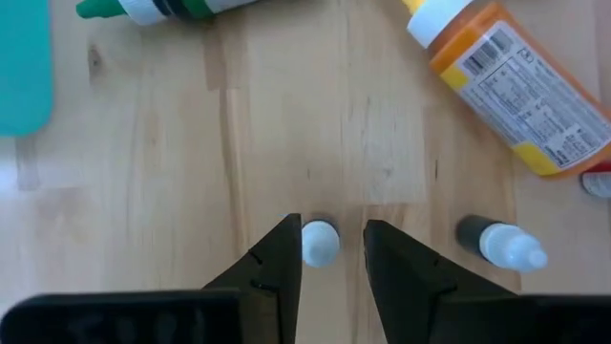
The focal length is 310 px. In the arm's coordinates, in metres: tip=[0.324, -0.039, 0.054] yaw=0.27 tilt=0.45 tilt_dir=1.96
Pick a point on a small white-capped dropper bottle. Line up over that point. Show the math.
Small white-capped dropper bottle: at (319, 242)
Going straight down, the gripper lands at: (333, 221)
Gap right in the picture: about -0.006 m
Gap up in the picture: about -0.007 m
Picture right, in the arm's axes = (cos(yaw), sin(yaw)) = (cos(0.27), sin(0.27)) = (0.964, 0.267)
Picture up, in the arm's axes = (-sin(yaw), cos(yaw)) = (-0.267, 0.964)
Move = gap right * picture right + gap up * picture up = -0.006 * (0.964, 0.267) + (-0.007) * (-0.267, 0.964) = (-0.004, -0.008) m
Goal = tip + move = (0.324, -0.039) + (-0.004, -0.008) = (0.320, -0.047) m
Length of the move = sqrt((-0.004)^2 + (-0.008)^2) = 0.009 m
Already lined up (within 0.02 m)? 0.009 < 0.02, so yes
